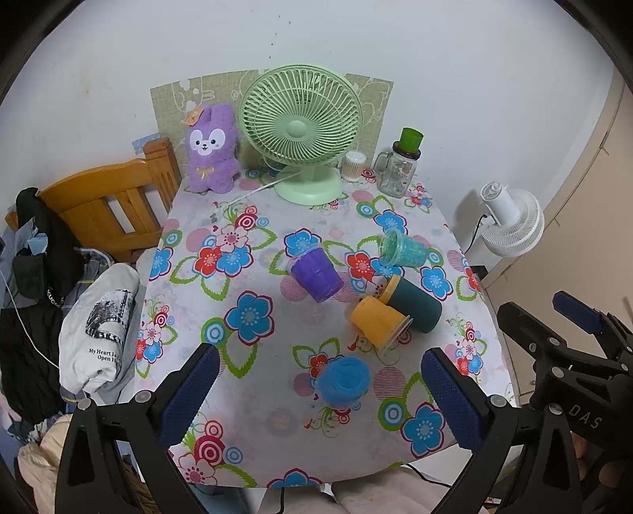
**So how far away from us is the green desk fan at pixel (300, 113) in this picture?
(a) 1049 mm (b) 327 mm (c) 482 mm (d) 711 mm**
(b)

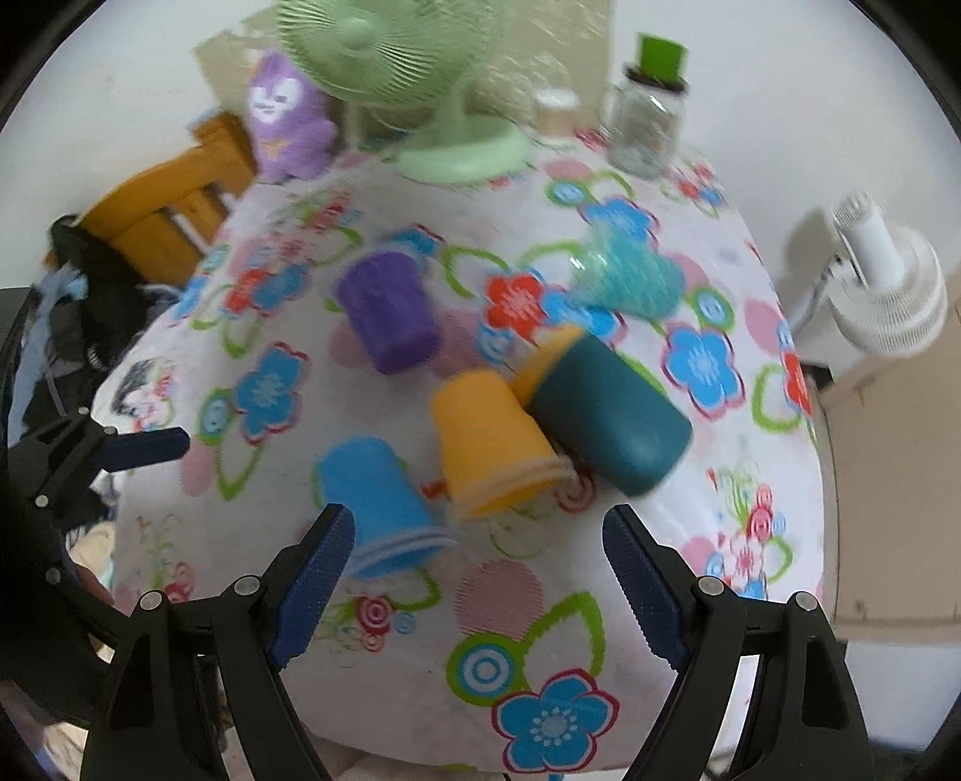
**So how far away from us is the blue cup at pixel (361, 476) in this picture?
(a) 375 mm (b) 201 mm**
(b)

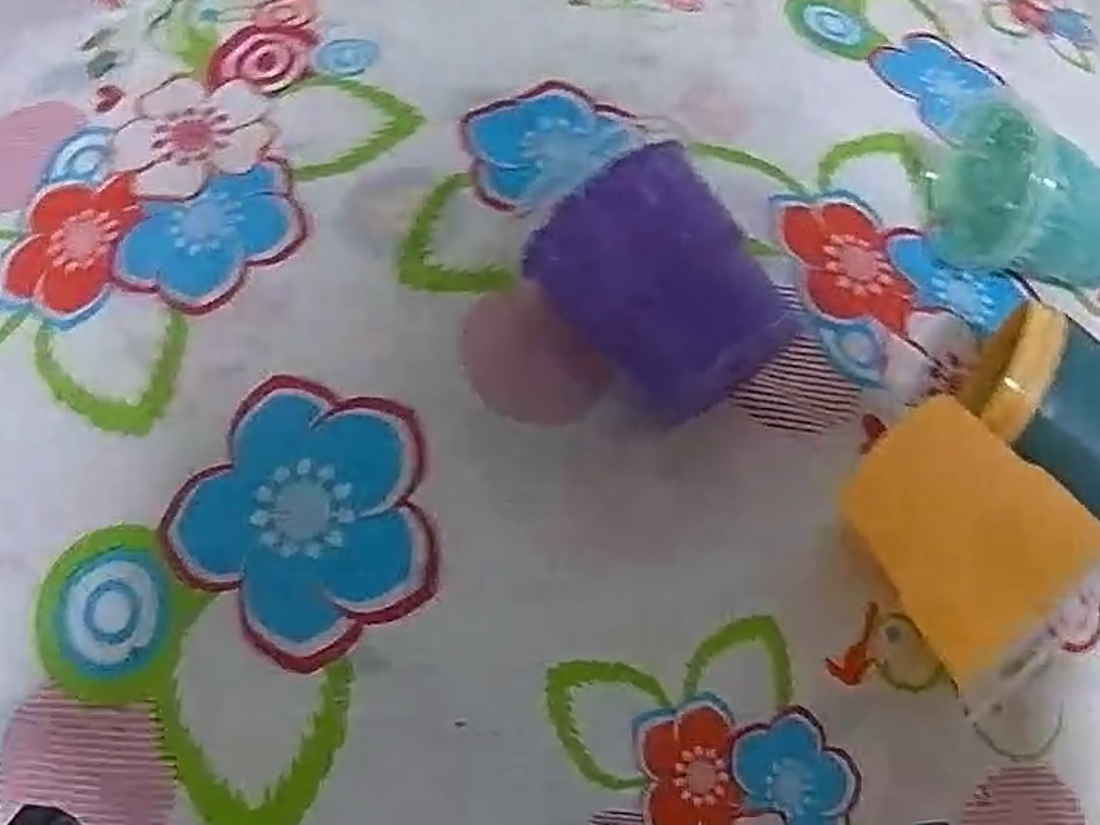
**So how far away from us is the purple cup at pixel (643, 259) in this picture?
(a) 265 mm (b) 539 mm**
(a)

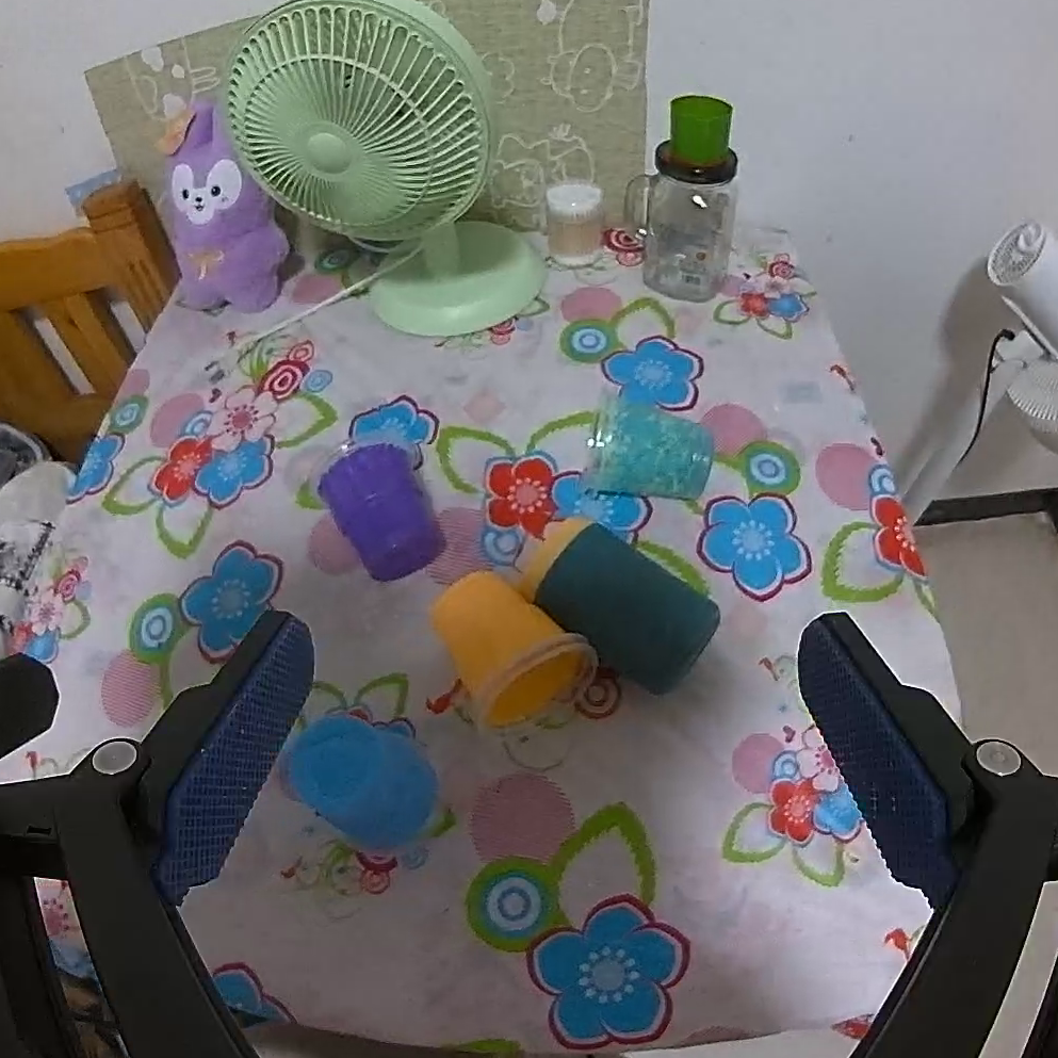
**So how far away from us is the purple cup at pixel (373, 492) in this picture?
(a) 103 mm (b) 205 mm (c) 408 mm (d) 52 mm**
(c)

